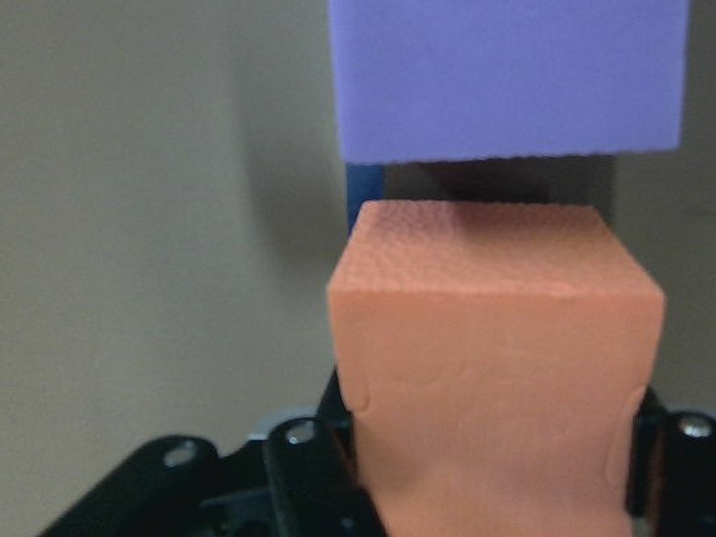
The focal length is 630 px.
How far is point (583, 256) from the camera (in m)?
0.120
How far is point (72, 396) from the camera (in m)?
0.189
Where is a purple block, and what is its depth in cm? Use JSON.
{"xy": [509, 23], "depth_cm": 10.1}
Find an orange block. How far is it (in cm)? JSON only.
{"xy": [495, 354], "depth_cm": 10.9}
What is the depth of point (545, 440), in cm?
11.4
